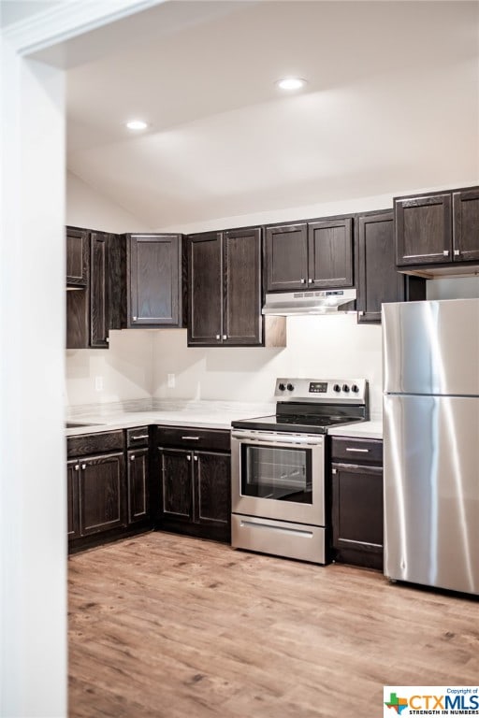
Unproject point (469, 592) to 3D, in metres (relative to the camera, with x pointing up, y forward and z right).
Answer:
(-1.25, 3.86, 1.23)

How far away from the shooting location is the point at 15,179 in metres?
2.01

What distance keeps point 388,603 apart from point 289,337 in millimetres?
2144

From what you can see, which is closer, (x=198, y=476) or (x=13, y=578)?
(x=13, y=578)

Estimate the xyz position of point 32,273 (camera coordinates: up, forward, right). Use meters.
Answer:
(0.24, 2.03, -0.59)

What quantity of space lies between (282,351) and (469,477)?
1.93m

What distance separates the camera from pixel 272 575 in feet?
14.2

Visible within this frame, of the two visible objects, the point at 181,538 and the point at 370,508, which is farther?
the point at 181,538

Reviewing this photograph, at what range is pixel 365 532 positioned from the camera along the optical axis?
14.3ft

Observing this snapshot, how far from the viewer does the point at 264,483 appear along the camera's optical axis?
15.6 ft

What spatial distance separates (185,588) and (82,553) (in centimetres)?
101

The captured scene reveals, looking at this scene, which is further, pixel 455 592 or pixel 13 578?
pixel 455 592

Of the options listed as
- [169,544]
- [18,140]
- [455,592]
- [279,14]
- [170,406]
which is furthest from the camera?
[170,406]

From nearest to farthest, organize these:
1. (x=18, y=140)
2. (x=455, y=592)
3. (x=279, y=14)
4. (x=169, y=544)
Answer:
(x=18, y=140) → (x=279, y=14) → (x=455, y=592) → (x=169, y=544)

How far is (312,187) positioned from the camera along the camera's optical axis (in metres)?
5.02

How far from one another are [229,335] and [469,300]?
1926mm

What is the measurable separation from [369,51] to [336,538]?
2.78 metres

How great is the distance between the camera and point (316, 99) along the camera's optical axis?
3.87 metres

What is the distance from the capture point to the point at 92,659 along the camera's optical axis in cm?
313

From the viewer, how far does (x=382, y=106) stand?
3910 millimetres

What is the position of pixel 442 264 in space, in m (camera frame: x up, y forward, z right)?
(0.55, 4.18, 1.18)

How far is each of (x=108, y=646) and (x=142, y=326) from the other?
8.62 feet

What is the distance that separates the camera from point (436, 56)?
10.7 feet
